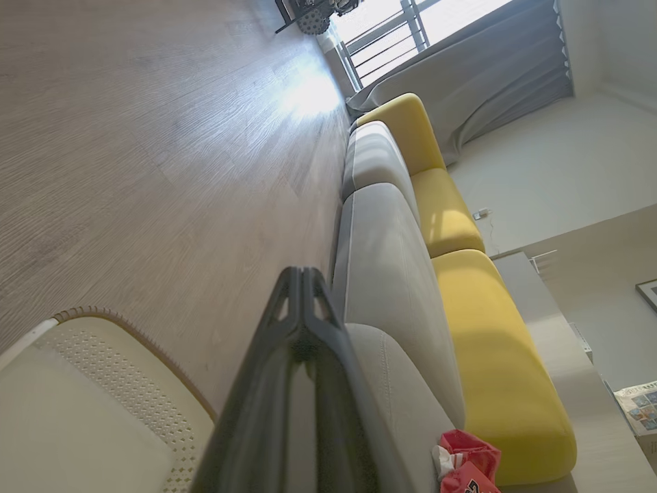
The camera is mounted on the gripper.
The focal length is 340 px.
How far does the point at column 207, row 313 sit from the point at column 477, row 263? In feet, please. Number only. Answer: 5.0
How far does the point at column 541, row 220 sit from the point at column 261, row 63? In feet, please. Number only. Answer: 6.6
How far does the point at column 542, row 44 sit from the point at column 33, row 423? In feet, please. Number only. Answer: 13.7
